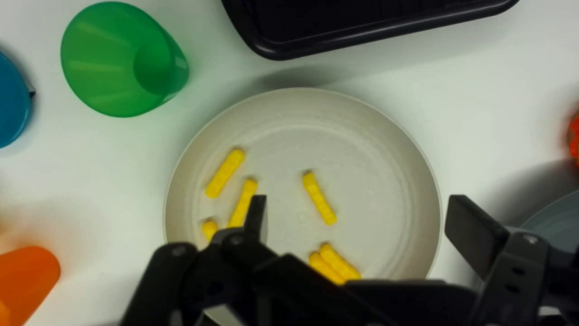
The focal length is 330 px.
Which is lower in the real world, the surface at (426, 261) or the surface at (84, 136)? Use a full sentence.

The one that's lower is the surface at (84, 136).

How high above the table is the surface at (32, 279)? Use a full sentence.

Relative to the table, the height of the surface at (32, 279) is 41 millimetres.

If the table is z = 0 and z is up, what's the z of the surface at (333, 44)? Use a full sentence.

The surface at (333, 44) is 26 millimetres above the table.

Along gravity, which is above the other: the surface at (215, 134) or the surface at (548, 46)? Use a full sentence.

Of the surface at (215, 134) and the surface at (548, 46), the surface at (215, 134) is higher.

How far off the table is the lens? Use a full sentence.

The lens's height over the table is 313 millimetres.

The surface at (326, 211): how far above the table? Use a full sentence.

Measured up from the table, the surface at (326, 211) is at 17 millimetres.

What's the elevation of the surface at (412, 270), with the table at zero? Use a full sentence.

Measured up from the table, the surface at (412, 270) is at 21 millimetres.

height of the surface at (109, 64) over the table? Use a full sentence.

Relative to the table, the height of the surface at (109, 64) is 29 millimetres.

